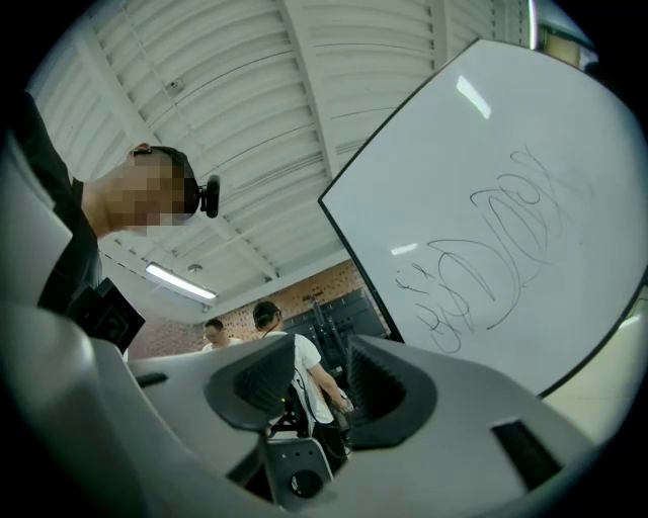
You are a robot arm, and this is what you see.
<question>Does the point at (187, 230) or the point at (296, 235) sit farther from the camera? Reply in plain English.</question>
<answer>As for the point at (187, 230) and the point at (296, 235), the farther away is the point at (296, 235).</answer>
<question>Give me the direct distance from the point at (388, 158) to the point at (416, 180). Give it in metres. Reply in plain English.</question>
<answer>The point at (416, 180) lies at a distance from the point at (388, 158) of about 0.14m.</answer>
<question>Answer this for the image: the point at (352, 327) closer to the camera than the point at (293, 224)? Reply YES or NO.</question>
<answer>YES.</answer>
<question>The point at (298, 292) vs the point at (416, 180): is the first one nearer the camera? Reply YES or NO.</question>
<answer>NO.</answer>
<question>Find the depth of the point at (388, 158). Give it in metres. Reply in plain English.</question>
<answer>The depth of the point at (388, 158) is 0.42m.</answer>
